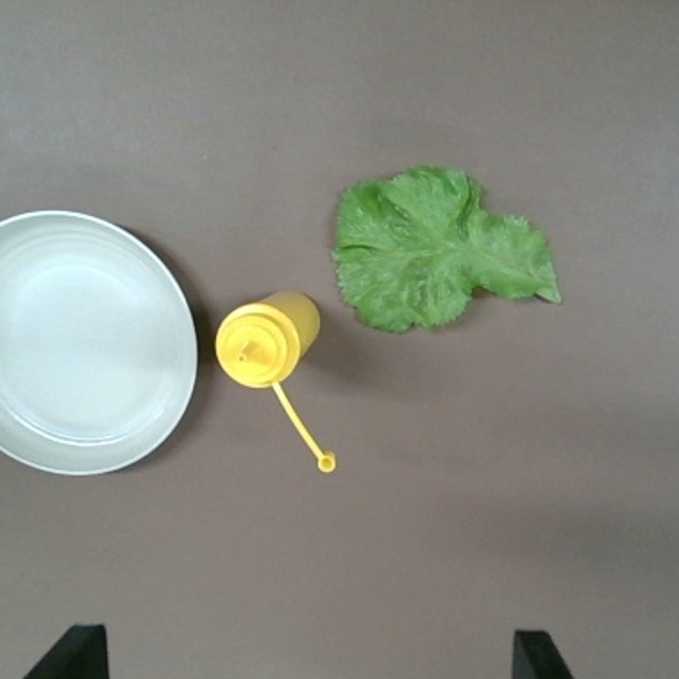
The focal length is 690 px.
To bring the yellow squeeze bottle at (x=263, y=338) toward the leaf, should the gripper drag it rightward in the image? yes
If the yellow squeeze bottle at (x=263, y=338) were in the middle of the frame, which direction, left or right, would the camera turn to put the leaf there instead? right
